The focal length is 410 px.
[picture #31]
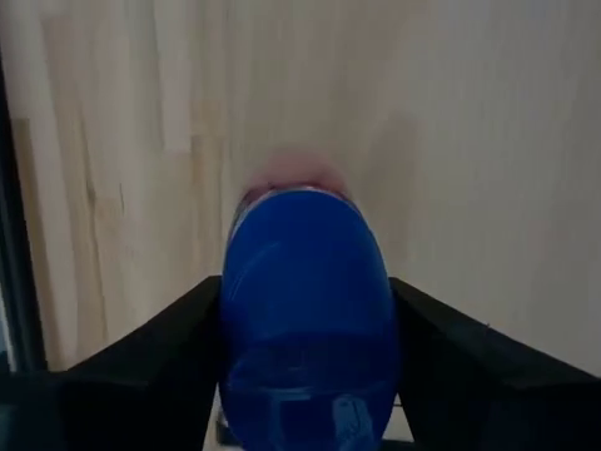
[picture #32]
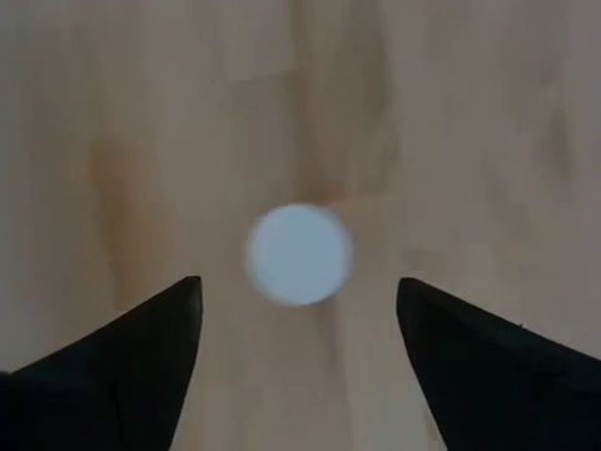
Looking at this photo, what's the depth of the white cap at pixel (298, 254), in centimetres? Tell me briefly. Depth: 17.9cm.
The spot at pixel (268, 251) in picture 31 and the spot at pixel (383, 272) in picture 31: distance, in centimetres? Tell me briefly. 2.7cm or so.
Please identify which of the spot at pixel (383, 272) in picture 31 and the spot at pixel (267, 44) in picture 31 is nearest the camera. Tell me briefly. The spot at pixel (383, 272) in picture 31.
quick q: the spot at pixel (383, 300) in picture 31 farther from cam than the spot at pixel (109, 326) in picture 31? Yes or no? no
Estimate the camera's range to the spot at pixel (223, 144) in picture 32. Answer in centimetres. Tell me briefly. I'd estimate 24.3cm.
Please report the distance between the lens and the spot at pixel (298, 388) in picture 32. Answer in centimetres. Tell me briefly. The camera is 25.0cm from the spot at pixel (298, 388) in picture 32.
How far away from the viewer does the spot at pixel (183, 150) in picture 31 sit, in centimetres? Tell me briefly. I'd say 31.7cm.
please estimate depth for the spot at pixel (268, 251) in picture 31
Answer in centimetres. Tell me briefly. Around 8.8cm.
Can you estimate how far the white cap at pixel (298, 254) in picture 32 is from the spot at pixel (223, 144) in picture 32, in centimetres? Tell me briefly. Around 10.0cm.
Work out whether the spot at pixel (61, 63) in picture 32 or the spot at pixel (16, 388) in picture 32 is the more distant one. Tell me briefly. The spot at pixel (61, 63) in picture 32 sits farther back.
